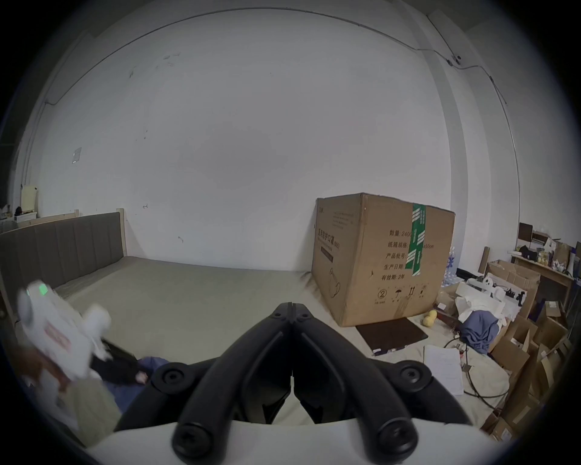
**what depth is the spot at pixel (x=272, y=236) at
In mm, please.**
1112 millimeters, roughly.

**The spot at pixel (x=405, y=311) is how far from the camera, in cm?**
Roughly 59.1 centimeters from the viewpoint.

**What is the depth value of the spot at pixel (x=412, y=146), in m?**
Depth: 1.091 meters.

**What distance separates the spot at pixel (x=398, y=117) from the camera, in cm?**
The camera is 104.2 centimeters from the spot at pixel (x=398, y=117).

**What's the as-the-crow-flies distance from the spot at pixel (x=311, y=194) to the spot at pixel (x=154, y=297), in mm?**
Somewhere around 1055 millimeters.

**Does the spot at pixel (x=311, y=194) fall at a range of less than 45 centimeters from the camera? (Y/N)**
N.

